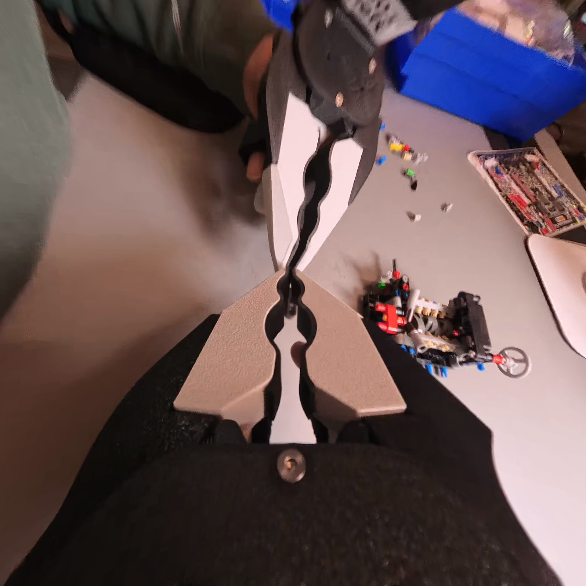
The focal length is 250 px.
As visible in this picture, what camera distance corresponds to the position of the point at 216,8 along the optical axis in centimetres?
20.6

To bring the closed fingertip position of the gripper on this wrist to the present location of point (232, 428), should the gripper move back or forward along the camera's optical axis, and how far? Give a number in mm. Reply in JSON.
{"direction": "back", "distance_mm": 94}

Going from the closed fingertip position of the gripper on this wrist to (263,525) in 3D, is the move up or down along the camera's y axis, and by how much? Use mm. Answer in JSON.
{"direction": "down", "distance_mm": 54}

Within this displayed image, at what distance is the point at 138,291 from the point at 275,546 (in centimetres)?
18.5

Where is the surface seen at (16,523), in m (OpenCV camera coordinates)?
(-0.139, 0.116, 0.123)

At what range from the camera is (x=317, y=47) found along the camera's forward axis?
14.2 cm

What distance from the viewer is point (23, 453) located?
0.134 m

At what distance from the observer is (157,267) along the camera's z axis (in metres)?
0.192

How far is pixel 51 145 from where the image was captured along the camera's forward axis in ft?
0.621

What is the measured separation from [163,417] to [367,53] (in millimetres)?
229

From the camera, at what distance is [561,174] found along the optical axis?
1.454 ft

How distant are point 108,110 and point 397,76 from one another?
44.4cm

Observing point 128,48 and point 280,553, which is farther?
point 128,48

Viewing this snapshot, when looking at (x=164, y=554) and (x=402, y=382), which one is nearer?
(x=164, y=554)

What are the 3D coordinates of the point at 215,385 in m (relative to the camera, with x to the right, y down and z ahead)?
(-0.022, 0.026, 0.069)

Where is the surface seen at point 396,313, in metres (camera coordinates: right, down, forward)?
(0.084, 0.017, 0.200)

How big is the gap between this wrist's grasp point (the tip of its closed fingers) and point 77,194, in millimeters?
191

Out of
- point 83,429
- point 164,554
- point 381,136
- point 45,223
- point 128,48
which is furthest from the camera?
point 381,136

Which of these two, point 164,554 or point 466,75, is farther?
point 466,75

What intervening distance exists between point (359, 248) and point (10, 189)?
269 millimetres

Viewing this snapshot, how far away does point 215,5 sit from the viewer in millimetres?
206

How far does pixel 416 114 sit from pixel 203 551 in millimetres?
521

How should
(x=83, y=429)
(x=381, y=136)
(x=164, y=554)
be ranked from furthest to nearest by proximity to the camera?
1. (x=381, y=136)
2. (x=83, y=429)
3. (x=164, y=554)

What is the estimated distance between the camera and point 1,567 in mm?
117

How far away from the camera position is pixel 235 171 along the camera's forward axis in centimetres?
25.0

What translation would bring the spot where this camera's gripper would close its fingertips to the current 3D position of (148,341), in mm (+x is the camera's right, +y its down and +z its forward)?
(-100, 48, 18)

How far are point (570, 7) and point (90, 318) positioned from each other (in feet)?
21.730
